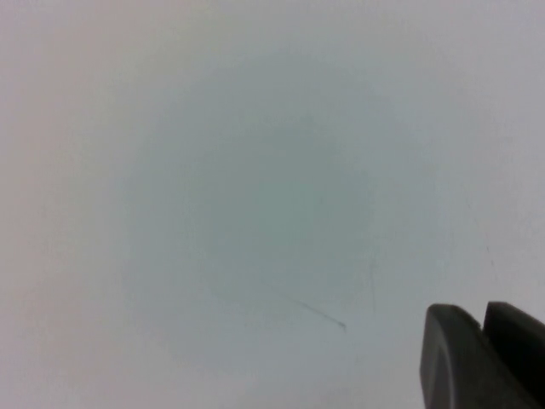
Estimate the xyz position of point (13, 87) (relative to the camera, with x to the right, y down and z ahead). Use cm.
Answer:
(-18.1, -8.8, 36.7)

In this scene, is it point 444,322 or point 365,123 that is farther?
point 365,123

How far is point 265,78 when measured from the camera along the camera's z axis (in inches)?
14.68

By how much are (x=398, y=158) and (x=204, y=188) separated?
0.469 ft

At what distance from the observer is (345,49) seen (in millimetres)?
372

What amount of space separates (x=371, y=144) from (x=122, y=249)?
0.649 feet

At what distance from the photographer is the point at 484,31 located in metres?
0.37

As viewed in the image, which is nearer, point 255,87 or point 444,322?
point 444,322

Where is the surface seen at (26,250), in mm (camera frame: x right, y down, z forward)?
(-175, 28, 375)

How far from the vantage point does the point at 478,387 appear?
0.256 ft

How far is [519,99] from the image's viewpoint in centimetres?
37.3

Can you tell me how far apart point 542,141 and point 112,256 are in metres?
0.32

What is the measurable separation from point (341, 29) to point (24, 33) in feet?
0.73

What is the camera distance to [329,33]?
37.1cm

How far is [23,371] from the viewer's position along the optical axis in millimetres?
379

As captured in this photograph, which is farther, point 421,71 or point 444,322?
point 421,71

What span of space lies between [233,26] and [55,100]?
0.14 m

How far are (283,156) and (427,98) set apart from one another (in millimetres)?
112

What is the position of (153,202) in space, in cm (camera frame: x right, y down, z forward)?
(-8.5, -0.7, 37.7)

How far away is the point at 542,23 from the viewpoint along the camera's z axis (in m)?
0.37

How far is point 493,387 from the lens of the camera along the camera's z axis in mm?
78
